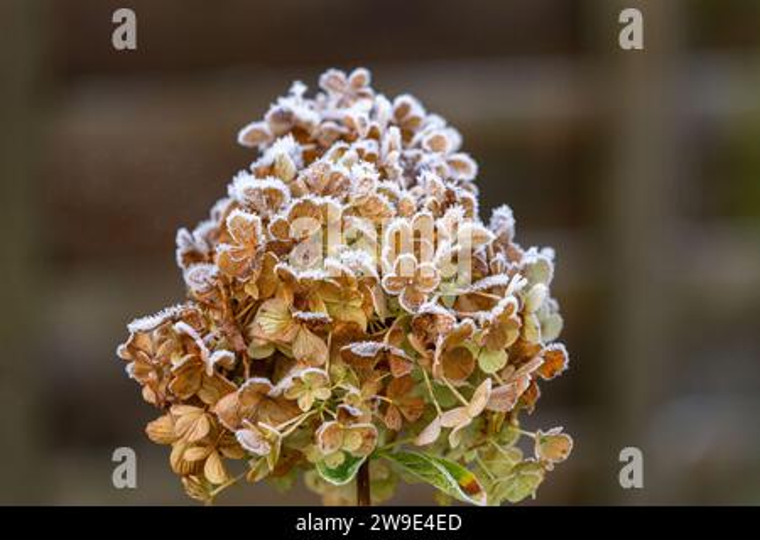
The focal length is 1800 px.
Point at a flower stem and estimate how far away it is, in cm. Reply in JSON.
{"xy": [363, 485], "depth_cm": 62.9}
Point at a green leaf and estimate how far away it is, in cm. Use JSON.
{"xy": [441, 475], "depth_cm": 60.1}
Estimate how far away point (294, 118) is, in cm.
65.7
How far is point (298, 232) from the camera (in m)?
0.596
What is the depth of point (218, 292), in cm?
60.4
